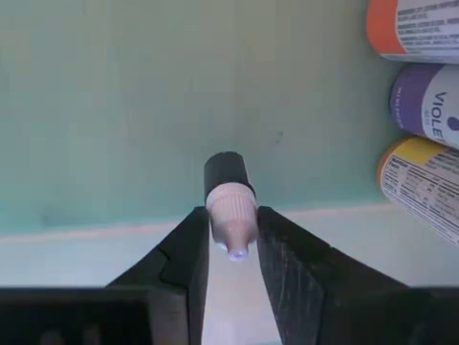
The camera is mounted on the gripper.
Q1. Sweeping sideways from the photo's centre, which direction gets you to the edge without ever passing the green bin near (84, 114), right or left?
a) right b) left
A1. a

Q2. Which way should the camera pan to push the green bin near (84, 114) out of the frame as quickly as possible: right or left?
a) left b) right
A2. b

